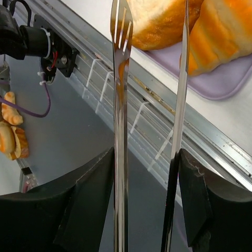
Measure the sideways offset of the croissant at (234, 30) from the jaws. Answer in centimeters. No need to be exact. Right by 8 cm
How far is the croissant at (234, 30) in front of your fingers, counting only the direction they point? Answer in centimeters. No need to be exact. 11 cm
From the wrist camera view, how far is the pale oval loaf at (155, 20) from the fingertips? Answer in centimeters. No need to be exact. 16 cm
